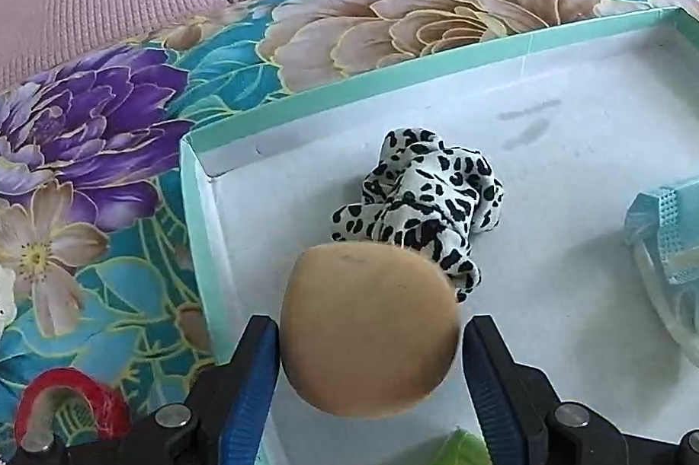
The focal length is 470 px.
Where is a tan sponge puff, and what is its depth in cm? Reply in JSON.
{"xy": [370, 338], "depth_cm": 10.9}
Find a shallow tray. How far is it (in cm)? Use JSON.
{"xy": [522, 50], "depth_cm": 20.9}
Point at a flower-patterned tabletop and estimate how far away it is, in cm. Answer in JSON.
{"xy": [81, 142], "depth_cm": 22.4}
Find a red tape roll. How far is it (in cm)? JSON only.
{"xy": [72, 402], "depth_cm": 15.3}
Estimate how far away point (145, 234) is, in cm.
19.2
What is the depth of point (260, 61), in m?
0.246
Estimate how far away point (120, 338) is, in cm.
16.7
